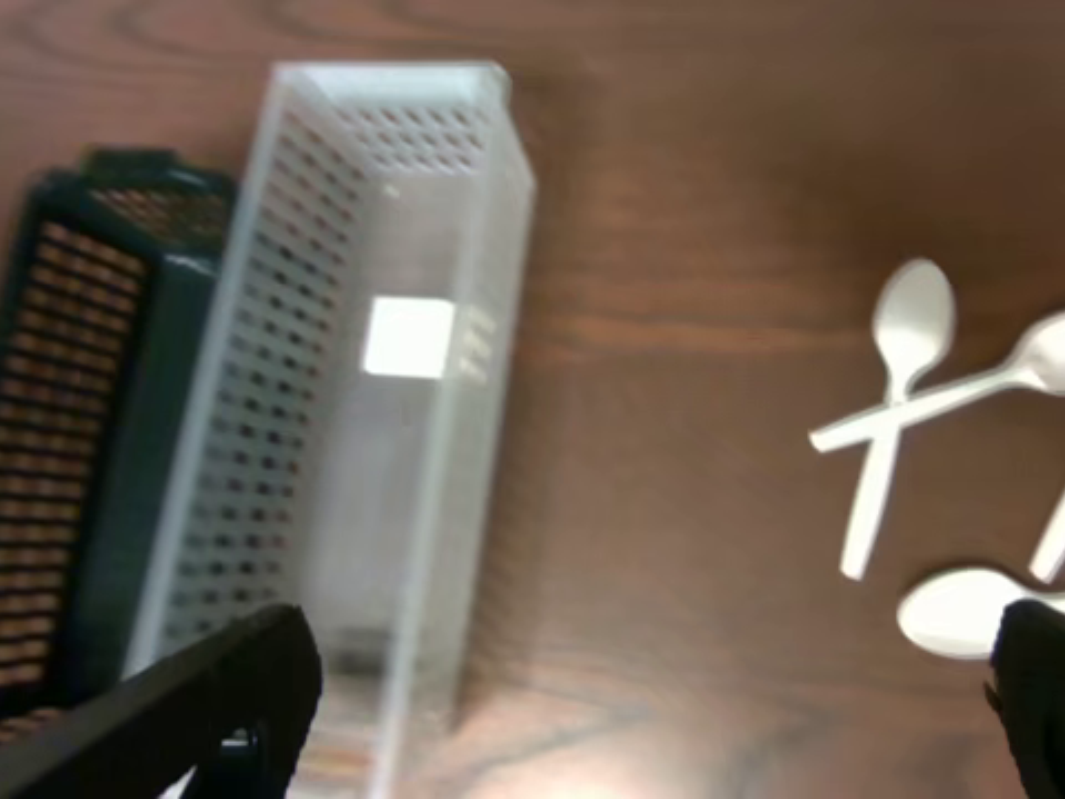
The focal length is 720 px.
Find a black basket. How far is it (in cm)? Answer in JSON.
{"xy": [63, 444], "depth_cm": 39.3}
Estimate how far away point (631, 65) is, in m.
0.432
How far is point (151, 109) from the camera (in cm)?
47.7
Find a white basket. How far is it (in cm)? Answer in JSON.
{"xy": [333, 458], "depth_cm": 40.5}
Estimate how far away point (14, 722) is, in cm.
36.4
